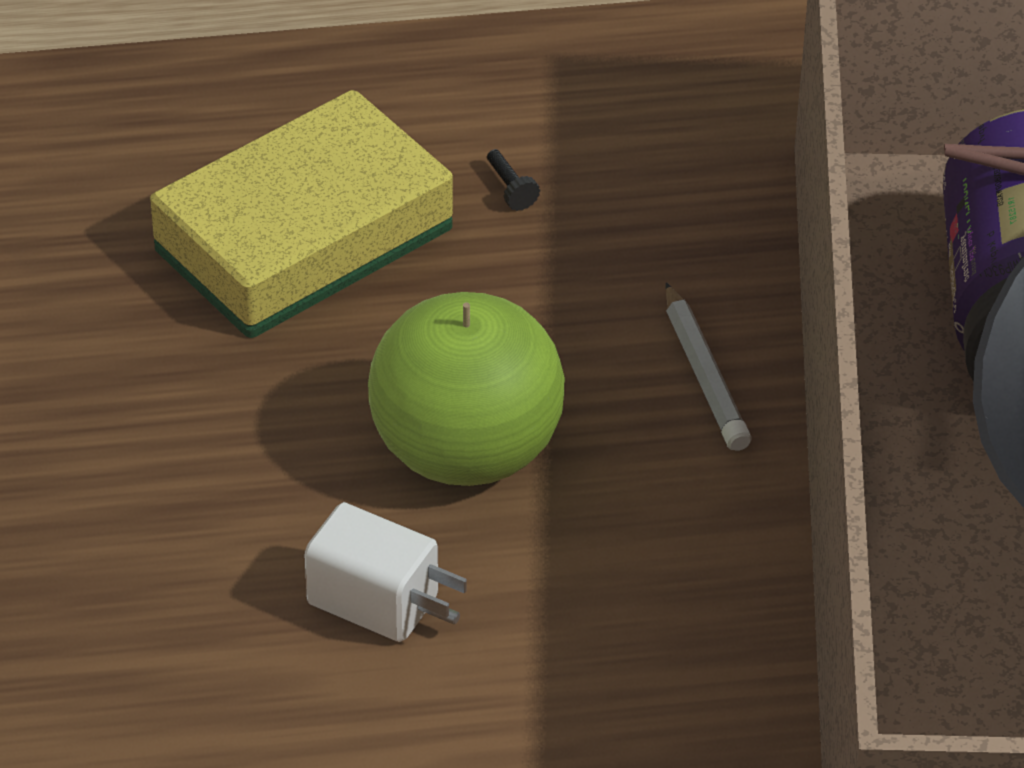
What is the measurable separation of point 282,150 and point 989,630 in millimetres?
340

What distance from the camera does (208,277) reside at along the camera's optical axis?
1409 mm

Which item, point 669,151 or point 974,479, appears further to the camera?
point 669,151

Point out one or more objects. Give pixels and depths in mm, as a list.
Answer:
- bolt (516, 186): 1447 mm
- sponge (301, 213): 1411 mm

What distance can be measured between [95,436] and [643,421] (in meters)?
0.204

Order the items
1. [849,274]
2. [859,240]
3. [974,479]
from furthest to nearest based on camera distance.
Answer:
[859,240] > [974,479] > [849,274]

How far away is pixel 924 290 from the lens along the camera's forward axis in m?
1.424

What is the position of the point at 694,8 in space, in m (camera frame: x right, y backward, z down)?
(0.076, -1.543, -0.157)

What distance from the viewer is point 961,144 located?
1.400m

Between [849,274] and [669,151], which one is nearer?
[849,274]

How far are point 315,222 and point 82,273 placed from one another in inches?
3.79

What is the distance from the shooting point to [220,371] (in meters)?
1.395

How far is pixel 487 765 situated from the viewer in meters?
1.266

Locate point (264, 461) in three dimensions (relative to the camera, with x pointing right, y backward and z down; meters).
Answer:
(-0.092, -1.363, 0.029)

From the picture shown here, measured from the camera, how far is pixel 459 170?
1473 mm

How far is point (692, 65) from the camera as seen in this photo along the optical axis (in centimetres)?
151.8

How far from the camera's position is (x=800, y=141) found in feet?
4.754

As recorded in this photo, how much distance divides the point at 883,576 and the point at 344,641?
0.639 feet
